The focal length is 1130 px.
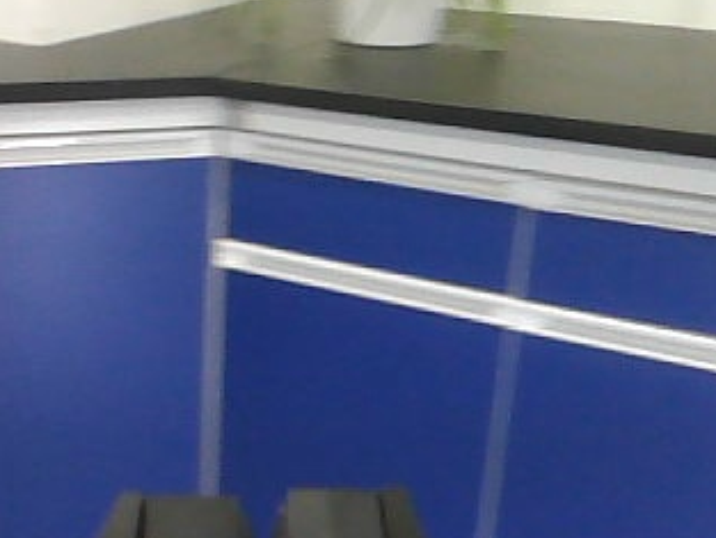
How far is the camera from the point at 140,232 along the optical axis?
137.0 cm

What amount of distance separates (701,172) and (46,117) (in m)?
0.702

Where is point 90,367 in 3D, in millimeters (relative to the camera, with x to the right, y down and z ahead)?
(-334, 124, 1404)

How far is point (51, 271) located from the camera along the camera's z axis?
4.391 ft

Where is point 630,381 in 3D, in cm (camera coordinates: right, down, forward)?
(29.5, 12.2, 126.3)

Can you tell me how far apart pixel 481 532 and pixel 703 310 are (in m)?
0.394

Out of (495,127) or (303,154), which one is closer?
(495,127)

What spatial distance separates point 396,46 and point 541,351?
1.596 feet

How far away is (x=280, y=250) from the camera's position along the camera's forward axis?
1403 millimetres

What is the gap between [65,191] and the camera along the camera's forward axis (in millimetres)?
1311

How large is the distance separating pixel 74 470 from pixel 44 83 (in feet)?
1.661

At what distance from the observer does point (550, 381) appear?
130.2cm

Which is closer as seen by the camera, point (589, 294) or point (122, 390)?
point (589, 294)

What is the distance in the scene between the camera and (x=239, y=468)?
1.537 m

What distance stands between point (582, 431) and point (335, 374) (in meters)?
0.308

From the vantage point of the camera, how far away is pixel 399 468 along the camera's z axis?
142.1cm

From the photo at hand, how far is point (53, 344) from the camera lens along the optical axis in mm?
1371

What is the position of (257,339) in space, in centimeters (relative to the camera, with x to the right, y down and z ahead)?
(-12.8, 9.2, 145.8)

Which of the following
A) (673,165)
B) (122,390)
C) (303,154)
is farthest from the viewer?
(122,390)

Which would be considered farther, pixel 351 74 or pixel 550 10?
pixel 550 10

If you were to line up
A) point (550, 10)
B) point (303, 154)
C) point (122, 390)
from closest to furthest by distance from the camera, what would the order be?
point (303, 154) < point (122, 390) < point (550, 10)

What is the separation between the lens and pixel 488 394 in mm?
1341

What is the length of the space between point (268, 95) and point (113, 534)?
122.6cm
